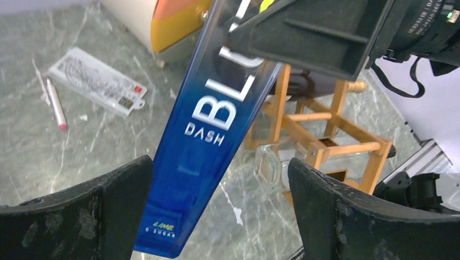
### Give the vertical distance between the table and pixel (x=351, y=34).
39.2 cm

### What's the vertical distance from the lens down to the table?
47.6 cm

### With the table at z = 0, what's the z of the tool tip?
33.4 cm

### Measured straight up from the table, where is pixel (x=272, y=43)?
37.2 cm

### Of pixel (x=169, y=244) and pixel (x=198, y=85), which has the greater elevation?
pixel (x=198, y=85)

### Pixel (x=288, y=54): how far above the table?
37.1 cm

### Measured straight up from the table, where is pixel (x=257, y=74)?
35.0 cm

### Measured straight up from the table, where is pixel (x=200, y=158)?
29.4 cm

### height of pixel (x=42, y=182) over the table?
0.0 cm

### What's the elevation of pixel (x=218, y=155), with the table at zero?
29.9 cm

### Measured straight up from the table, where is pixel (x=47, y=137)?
0.0 cm

